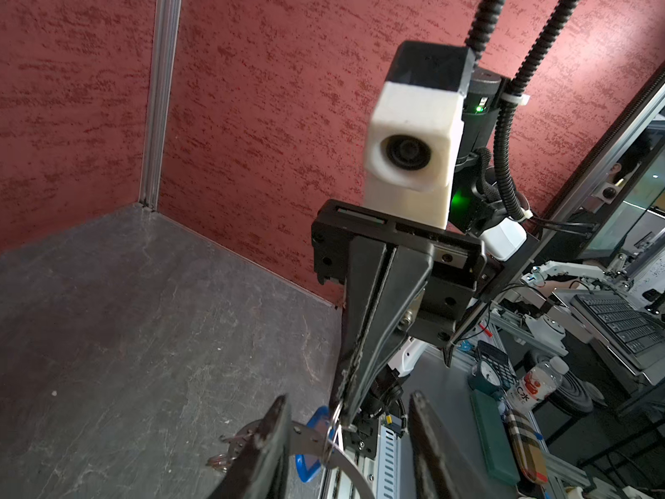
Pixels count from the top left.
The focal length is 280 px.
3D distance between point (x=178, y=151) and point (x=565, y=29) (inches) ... 37.9
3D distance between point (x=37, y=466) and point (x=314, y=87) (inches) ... 29.9
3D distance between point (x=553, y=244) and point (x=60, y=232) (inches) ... 45.4
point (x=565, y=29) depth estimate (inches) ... 20.8
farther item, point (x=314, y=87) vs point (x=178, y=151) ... point (x=178, y=151)
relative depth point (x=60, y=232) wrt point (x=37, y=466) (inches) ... 11.3
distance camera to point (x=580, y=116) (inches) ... 22.8
